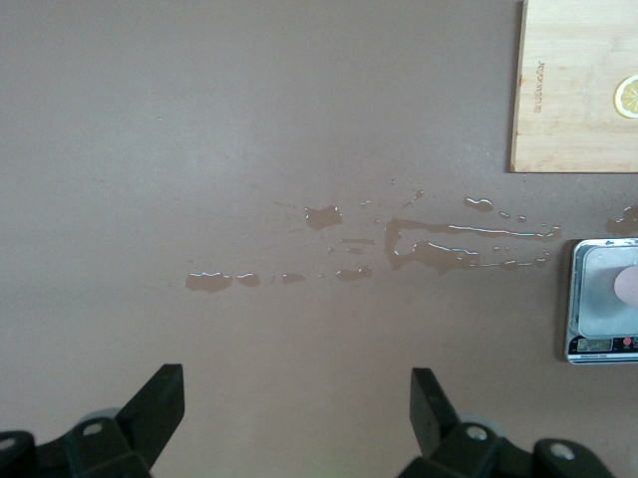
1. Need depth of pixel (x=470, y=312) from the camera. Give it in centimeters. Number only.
62.0
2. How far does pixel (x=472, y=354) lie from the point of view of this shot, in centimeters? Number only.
63.3
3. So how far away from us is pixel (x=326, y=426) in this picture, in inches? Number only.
25.8
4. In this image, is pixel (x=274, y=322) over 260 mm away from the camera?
yes
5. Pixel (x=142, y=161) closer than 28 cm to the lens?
no
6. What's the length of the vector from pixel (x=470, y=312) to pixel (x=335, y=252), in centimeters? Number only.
23.9
